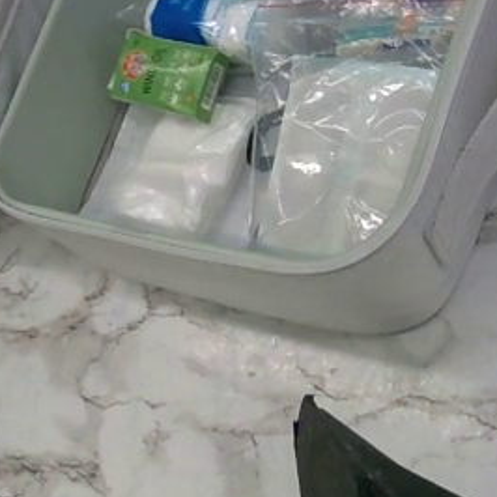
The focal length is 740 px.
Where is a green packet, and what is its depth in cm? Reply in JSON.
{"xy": [169, 75], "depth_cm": 37.2}
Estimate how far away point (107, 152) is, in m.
0.412
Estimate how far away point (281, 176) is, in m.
0.313
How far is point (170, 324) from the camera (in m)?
0.381
